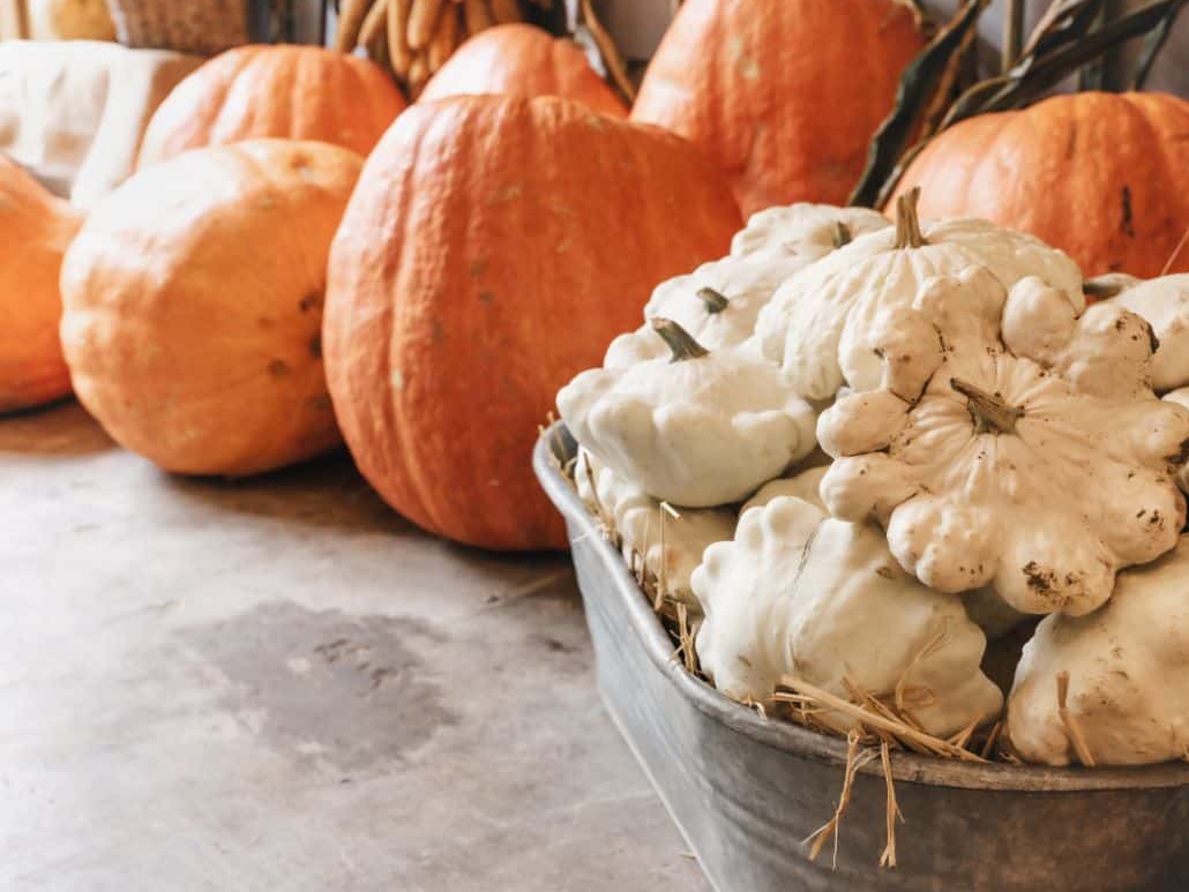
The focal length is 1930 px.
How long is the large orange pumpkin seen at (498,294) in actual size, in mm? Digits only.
387

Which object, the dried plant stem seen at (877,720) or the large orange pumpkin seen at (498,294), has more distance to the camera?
large orange pumpkin

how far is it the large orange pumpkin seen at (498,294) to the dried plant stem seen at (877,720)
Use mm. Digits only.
786

